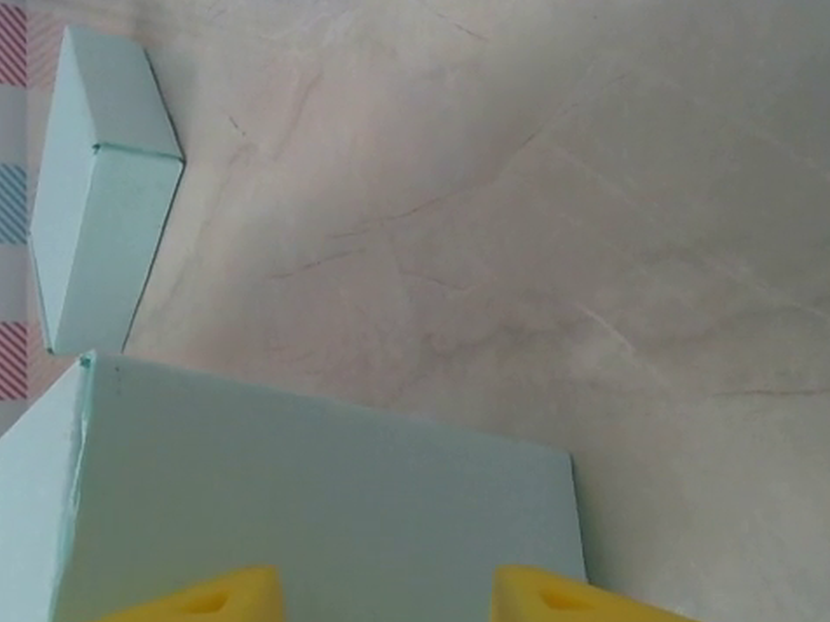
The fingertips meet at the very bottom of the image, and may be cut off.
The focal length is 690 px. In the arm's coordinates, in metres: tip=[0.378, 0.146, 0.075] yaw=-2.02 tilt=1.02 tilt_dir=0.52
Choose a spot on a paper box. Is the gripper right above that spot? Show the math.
Paper box: pixel (110, 168)
Spot straight below the gripper: (653, 532)
Offset right in the picture ~ -0.247 m
Offset up in the picture ~ 0.128 m
Picture right, in the arm's axes = (cos(yaw), sin(yaw)) = (cos(-2.02), sin(-2.02)) = (-0.434, -0.901)
Picture up, in the arm's axes = (-sin(yaw), cos(yaw)) = (0.901, -0.434)
Move = offset right * picture right + offset up * picture up = -0.247 * (-0.434, -0.901) + 0.128 * (0.901, -0.434) = (0.223, 0.167) m
New position = tip + move = (0.378, 0.146) + (0.223, 0.167) = (0.601, 0.313) m
Distance to move = sqrt(0.223**2 + 0.167**2) = 0.279 m
Lined up (within 0.02 m)? 0.279 >= 0.02, so no
